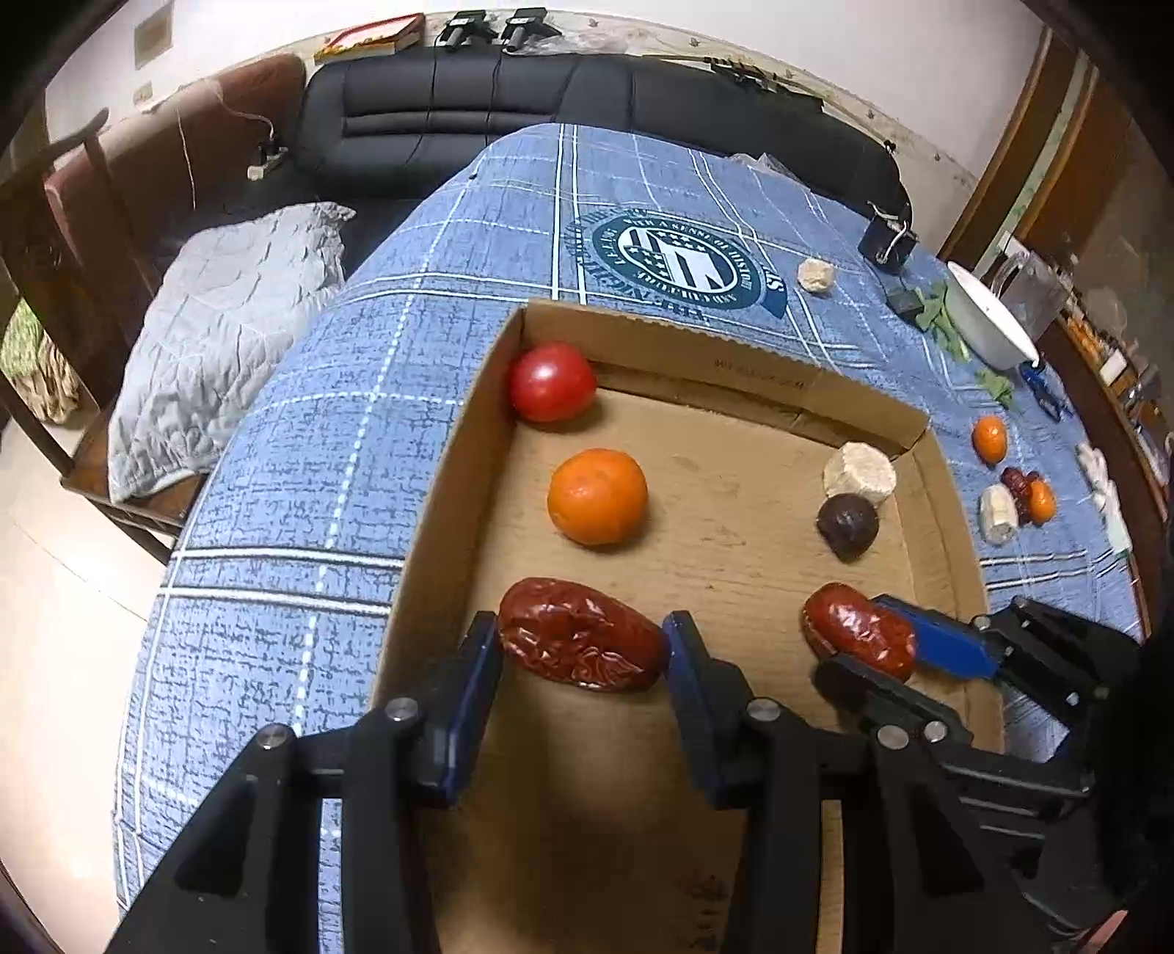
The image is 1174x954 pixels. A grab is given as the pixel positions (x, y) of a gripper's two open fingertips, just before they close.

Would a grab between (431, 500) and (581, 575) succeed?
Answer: No

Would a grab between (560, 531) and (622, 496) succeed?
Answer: No

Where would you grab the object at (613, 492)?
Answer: [[517, 478], [665, 542]]

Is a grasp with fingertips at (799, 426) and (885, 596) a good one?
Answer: No

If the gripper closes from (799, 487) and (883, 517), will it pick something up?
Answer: Yes

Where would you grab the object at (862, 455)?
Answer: [[802, 475], [884, 534]]

